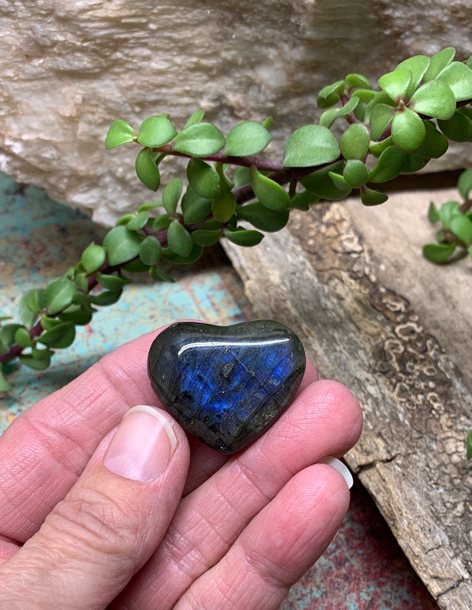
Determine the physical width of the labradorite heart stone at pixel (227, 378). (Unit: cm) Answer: 3.2cm
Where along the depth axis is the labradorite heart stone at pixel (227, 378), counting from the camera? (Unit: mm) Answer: 167mm
